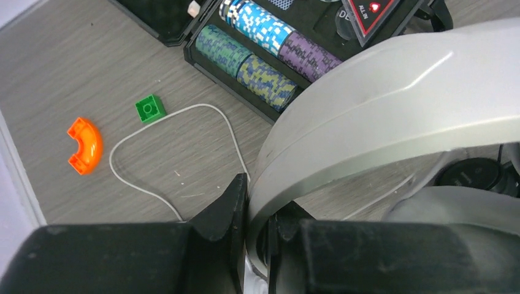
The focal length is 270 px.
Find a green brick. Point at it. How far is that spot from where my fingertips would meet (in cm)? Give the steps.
Where the fingertips would meet: pixel (255, 180), depth: about 14.9 cm
Green brick: pixel (148, 106), depth: about 38.8 cm
Forward = object depth - fingertip depth = 38.8 - 14.9 = 23.9 cm
Right of the fingertips: about -16.1 cm
Down from the fingertips: about -7.9 cm
Total distance = sqrt(forward^2 + right^2 + down^2) = sqrt(23.9^2 + (-16.1)^2 + (-7.9)^2) = 29.9 cm
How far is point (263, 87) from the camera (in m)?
0.311
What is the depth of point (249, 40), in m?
0.331
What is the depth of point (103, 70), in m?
0.422
